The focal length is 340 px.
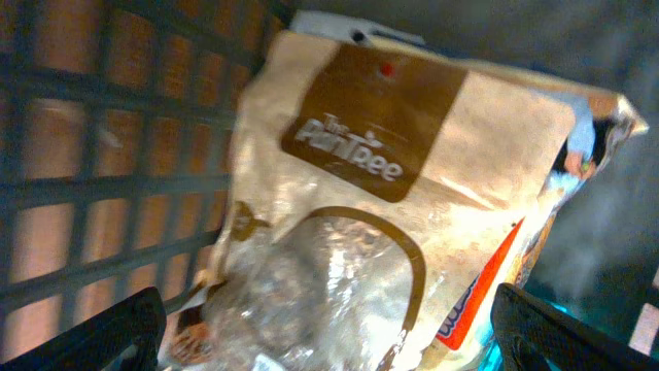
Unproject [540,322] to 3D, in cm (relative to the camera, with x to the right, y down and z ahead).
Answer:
(4.7, 3.1, 7.4)

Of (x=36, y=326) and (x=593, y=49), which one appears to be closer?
(x=36, y=326)

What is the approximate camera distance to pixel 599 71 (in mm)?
188

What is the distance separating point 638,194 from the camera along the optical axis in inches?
7.44

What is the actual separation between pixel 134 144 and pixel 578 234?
25.4 cm

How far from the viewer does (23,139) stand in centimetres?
11.7

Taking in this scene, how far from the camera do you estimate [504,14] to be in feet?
0.651

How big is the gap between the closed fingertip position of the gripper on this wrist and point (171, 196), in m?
0.128

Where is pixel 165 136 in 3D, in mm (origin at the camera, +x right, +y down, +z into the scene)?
(-84, -25, 169)

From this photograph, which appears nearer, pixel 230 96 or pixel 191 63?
pixel 191 63

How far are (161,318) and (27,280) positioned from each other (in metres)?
0.085

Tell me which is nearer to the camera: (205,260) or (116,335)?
(116,335)

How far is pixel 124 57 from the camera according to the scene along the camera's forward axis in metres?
0.138

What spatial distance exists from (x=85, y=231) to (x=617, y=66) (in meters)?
0.286

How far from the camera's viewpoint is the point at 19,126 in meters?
0.115

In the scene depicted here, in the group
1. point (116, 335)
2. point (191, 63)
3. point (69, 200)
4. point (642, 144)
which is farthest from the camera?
point (642, 144)

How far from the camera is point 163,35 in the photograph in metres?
0.150

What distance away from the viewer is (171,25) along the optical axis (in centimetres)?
15.2

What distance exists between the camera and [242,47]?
0.196 meters

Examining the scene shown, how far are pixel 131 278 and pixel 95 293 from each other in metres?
0.019

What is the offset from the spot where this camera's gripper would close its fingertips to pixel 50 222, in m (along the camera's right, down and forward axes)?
(-0.112, -0.019, 0.039)

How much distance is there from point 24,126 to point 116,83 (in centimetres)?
3.6

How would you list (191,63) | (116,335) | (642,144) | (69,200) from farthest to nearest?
(642,144)
(191,63)
(69,200)
(116,335)

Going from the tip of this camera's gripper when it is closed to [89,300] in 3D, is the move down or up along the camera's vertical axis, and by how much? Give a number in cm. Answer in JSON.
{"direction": "down", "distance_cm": 2.1}

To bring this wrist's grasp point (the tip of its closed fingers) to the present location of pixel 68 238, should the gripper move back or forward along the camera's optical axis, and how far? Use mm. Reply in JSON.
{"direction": "forward", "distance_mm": 47}

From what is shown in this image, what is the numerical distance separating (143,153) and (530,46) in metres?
0.225

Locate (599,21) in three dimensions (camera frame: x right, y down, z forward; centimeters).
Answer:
(15.1, -9.2, 18.5)
